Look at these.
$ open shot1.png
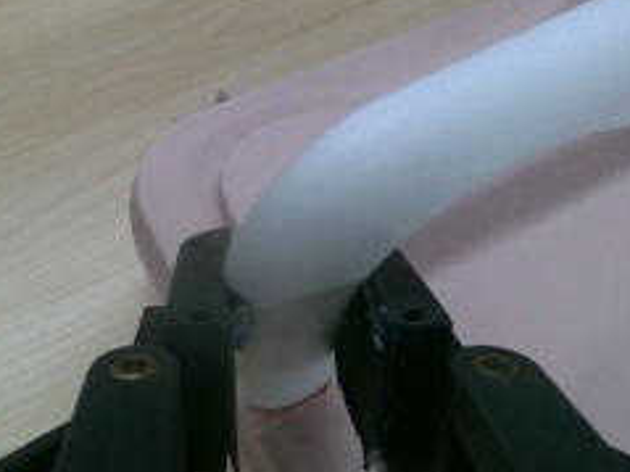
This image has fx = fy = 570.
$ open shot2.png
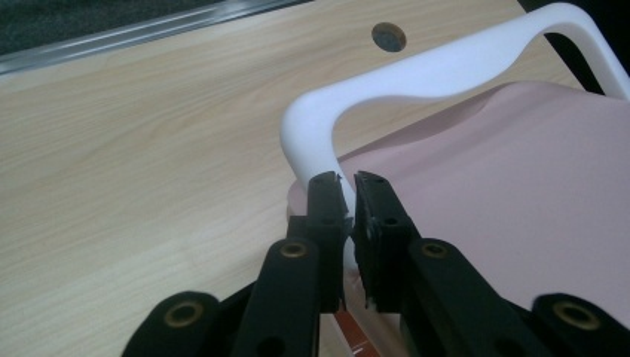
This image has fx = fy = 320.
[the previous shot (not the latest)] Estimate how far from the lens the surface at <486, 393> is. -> 2.8 in
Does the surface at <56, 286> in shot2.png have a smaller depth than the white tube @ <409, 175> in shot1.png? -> No
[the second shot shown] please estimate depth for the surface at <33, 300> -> 10.6 in
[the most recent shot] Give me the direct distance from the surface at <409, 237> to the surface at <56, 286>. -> 12.9 in
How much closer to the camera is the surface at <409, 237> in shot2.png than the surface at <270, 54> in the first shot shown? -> 10.1 in
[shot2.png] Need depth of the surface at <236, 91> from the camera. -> 14.4 in
